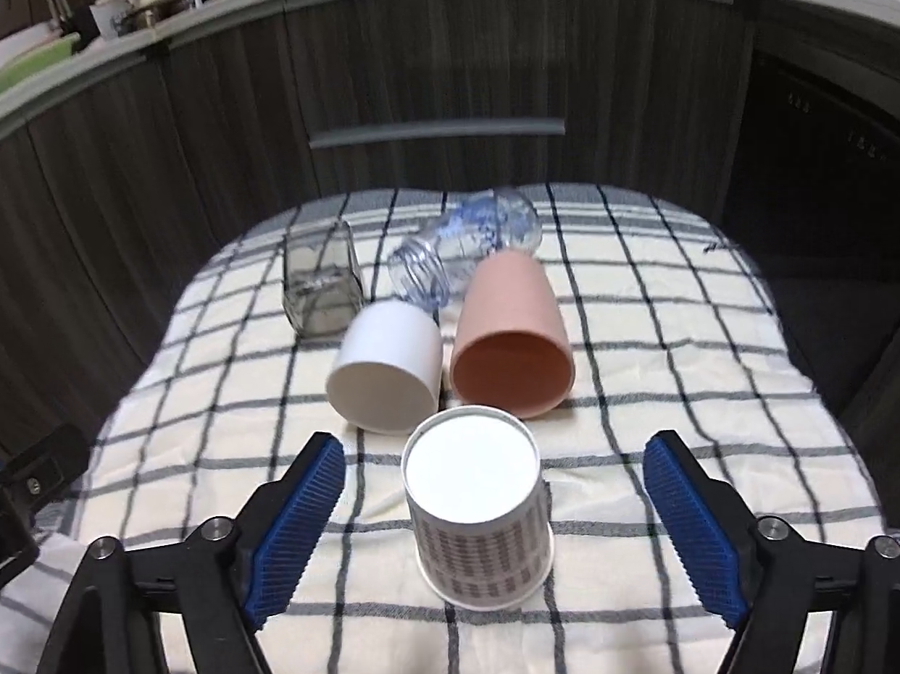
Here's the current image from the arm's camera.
A grasp on the white cup at pixel x=390, y=375 requires a jaw opening of about 6 cm.
Checking the checked cloth at pixel x=669, y=371 against the white cup at pixel x=390, y=375, the farther from the camera turns out to be the checked cloth.
The distance from the camera to the pink cup at pixel x=513, y=346 is 26 cm.
The patterned paper cup at pixel x=480, y=516 sits 14 cm from the camera.
